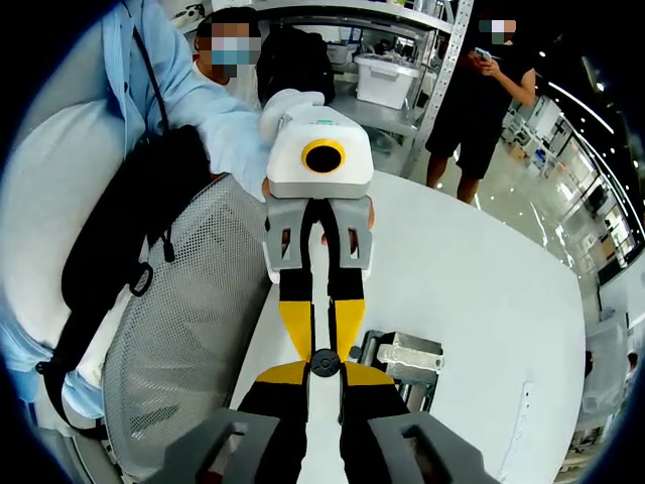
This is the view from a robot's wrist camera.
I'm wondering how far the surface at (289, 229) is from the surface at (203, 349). 28.4 cm
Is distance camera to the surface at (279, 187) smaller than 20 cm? yes
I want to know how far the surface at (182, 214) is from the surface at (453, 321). 44.5 cm
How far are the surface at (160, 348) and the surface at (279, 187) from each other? 26.5 cm
